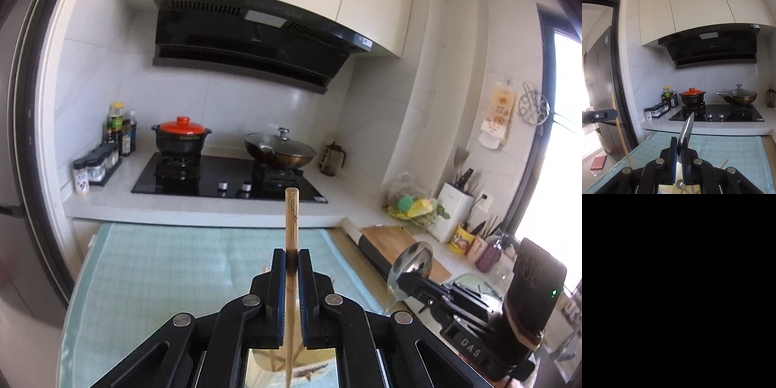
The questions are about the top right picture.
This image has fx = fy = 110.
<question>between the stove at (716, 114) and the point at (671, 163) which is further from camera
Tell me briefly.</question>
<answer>The stove at (716, 114) is further away.</answer>
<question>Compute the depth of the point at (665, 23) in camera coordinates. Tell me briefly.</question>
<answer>Roughly 79.4 cm from the viewpoint.</answer>
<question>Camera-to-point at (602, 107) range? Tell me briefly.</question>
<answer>Depth: 105.6 cm.</answer>
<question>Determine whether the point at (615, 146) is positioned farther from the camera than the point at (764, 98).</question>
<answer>yes</answer>
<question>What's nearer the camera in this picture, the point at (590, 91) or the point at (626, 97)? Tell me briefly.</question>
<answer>The point at (626, 97), I think.</answer>
